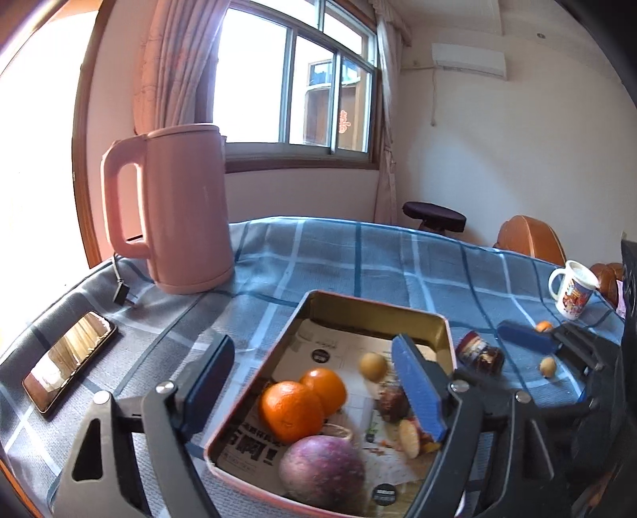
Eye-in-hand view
Do you think the spot at (x=232, y=214) or the spot at (x=174, y=328) is closer to the camera?
a) the spot at (x=174, y=328) b) the spot at (x=232, y=214)
-> a
Along the viewing direction, how far away is the spot at (x=390, y=458)?
a) 28mm b) 295mm c) 135mm d) 62mm
-> c
What is the direct line distance between the spot at (x=390, y=458) and the spot at (x=232, y=214)?
a) 1206mm b) 2410mm
-> a
please estimate depth for the spot at (x=283, y=218)
a) 227mm b) 1814mm c) 908mm d) 454mm
-> d
Is the gap between the camera and the spot at (x=448, y=115) smaller than 1000mm?
a) No b) Yes
-> a
From the camera, how far is the spot at (x=436, y=115)?
a) 1855mm b) 1081mm
-> a
In this picture, how far from the camera is the spot at (x=390, y=131)?
a) 1993mm b) 1184mm c) 704mm
-> a
